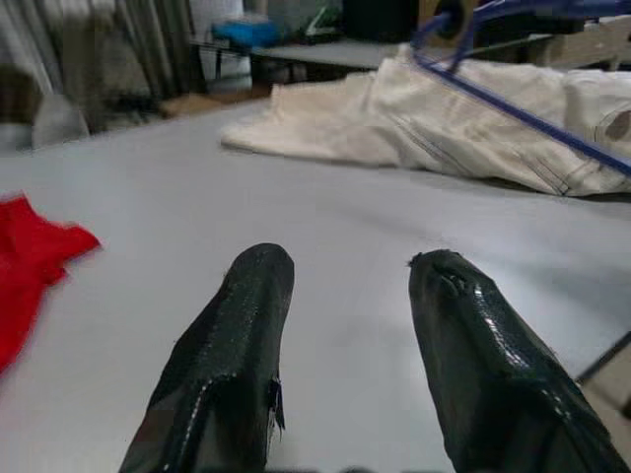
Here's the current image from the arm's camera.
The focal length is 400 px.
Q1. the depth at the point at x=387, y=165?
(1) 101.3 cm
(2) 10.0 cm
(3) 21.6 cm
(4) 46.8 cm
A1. (4) 46.8 cm

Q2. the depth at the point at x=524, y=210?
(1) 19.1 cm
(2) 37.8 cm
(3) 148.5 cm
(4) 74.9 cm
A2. (2) 37.8 cm

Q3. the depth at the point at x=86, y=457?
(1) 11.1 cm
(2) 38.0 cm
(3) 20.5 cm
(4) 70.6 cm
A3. (3) 20.5 cm

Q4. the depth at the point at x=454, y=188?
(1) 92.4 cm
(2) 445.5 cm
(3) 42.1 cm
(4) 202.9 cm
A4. (3) 42.1 cm

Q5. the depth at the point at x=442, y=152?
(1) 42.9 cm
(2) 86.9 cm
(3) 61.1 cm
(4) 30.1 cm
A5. (1) 42.9 cm

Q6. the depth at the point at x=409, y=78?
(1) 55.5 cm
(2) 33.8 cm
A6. (1) 55.5 cm

